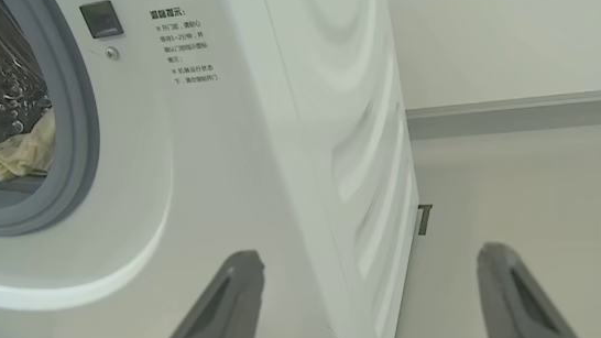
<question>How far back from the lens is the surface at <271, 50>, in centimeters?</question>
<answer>about 34.5 cm</answer>
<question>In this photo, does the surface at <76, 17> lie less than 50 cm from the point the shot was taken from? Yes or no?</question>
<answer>yes</answer>
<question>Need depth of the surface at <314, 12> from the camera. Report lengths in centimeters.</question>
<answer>about 41.4 cm</answer>
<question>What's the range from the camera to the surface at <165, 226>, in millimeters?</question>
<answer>about 409 mm</answer>
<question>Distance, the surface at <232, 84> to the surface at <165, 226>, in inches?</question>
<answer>about 5.4 in</answer>
